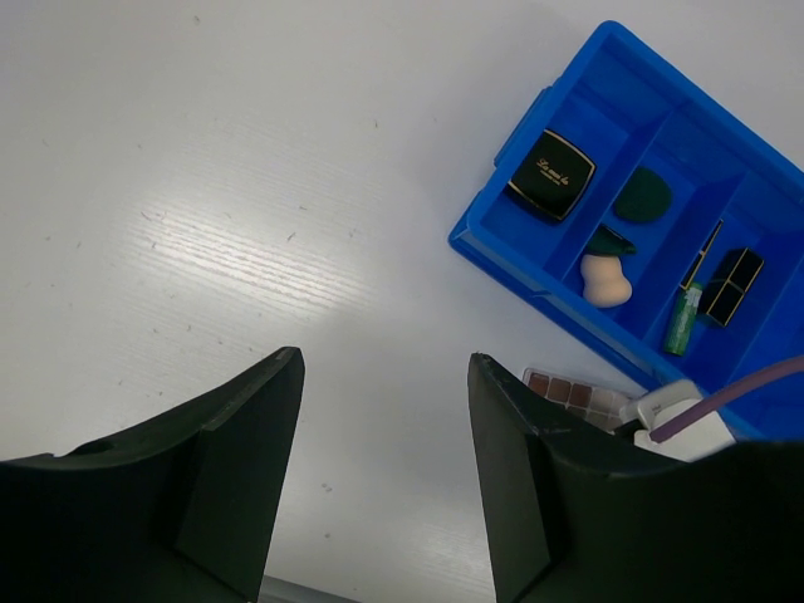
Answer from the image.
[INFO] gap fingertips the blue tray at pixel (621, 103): 37.9 cm
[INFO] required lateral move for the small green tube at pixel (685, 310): right
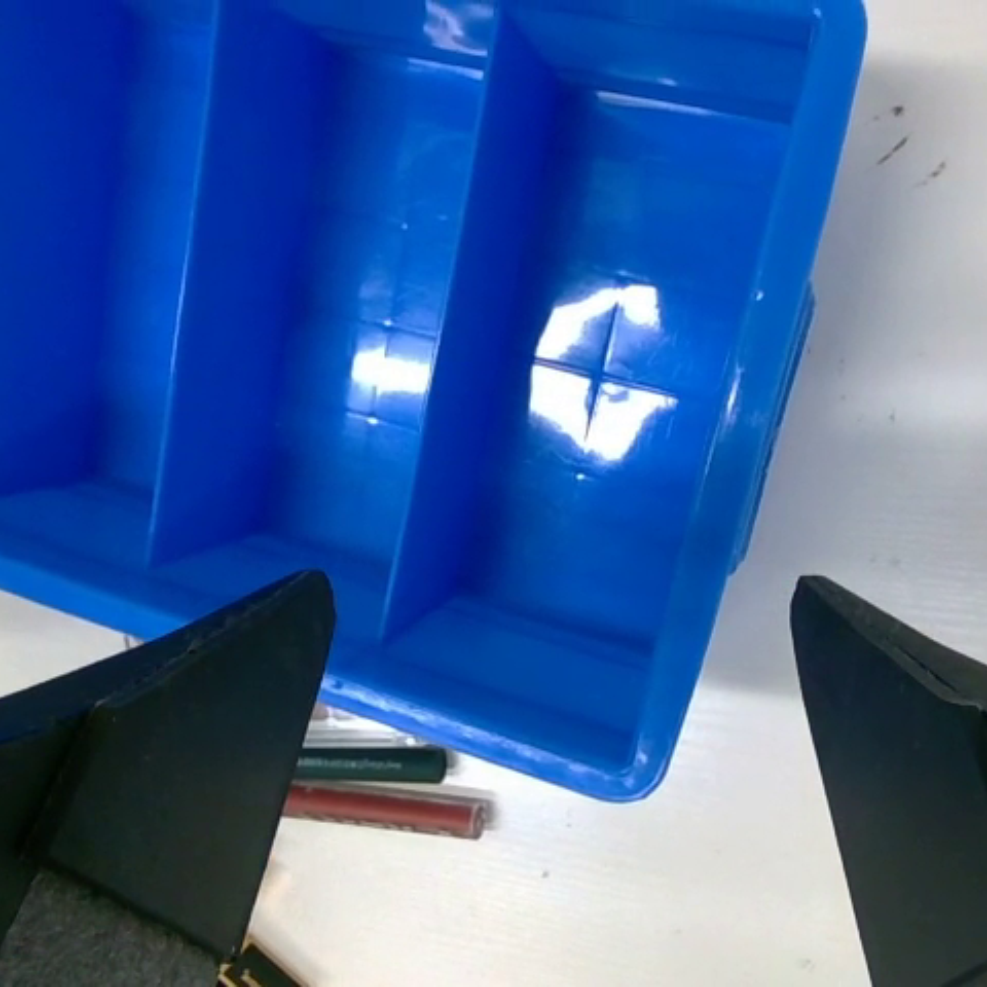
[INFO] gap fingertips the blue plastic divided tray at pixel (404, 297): 16.7 cm
